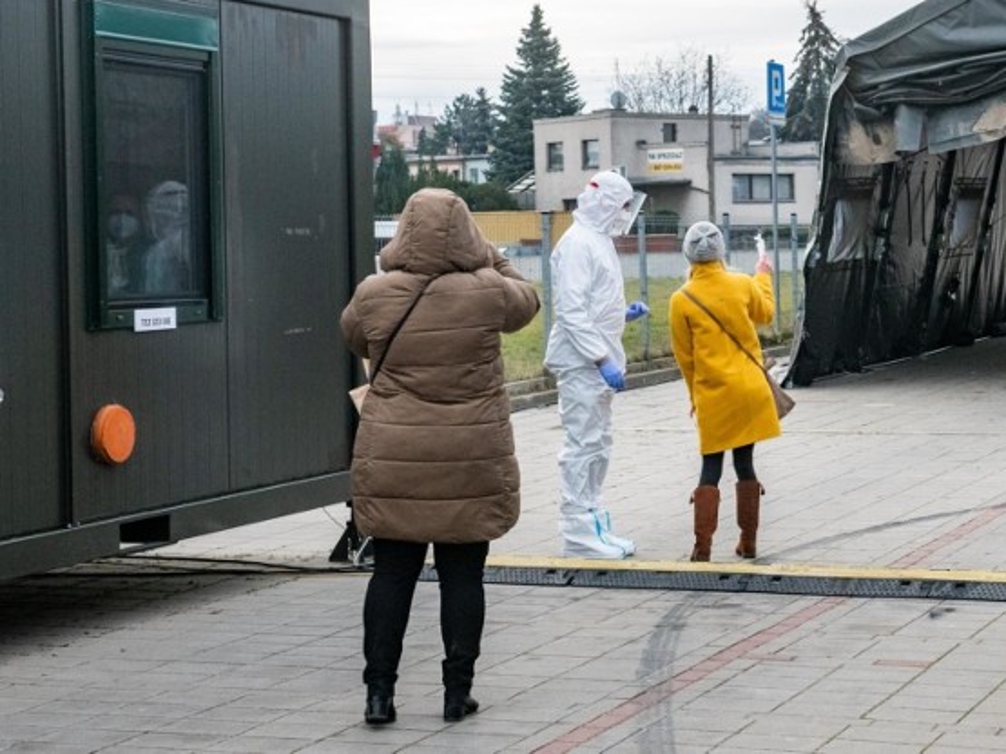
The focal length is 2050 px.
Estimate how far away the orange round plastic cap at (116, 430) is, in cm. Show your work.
Opposite edges: (113, 403), (113, 465)
True size ≈ 25.9 cm
Size in pixels = 465 − 403 = 62 px
Distance from the camera = focal length × true size / size in pixels = 2050 × 25.9 / 62 = 856.4 cm
